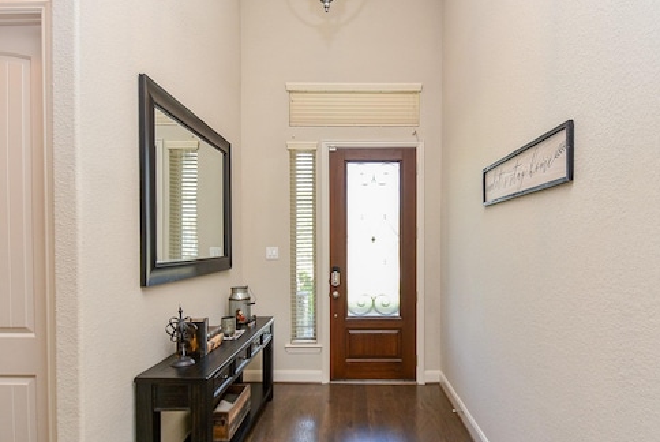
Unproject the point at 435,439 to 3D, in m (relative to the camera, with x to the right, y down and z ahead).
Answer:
(0.74, 1.53, 2.56)

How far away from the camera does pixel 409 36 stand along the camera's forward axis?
3.80m

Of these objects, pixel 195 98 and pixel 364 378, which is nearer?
pixel 195 98

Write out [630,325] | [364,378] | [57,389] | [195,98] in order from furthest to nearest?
[364,378] → [195,98] → [57,389] → [630,325]

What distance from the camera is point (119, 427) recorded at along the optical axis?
1782mm

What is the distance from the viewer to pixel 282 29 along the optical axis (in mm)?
3868

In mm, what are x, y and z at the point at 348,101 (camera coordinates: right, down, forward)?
(190, -1146, 3792)

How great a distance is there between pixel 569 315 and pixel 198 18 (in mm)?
2943

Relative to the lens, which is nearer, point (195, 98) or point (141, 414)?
point (141, 414)

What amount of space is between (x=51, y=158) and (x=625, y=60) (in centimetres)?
215

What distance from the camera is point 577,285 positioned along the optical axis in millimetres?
1371

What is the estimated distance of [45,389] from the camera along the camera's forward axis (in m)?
1.71

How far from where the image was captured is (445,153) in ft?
11.8

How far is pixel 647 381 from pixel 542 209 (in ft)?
2.69

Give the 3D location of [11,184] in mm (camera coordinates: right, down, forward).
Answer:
(-1398, -153, 1783)

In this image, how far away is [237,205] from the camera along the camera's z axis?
147 inches

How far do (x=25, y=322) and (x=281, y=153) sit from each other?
8.31 feet

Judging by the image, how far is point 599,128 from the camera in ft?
4.17

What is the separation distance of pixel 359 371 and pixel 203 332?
6.50 ft

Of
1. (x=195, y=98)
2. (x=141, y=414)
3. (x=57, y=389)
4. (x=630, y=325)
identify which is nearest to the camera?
(x=630, y=325)

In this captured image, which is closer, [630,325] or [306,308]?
[630,325]

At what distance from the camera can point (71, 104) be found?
1606mm

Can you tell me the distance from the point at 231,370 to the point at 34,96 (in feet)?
5.59
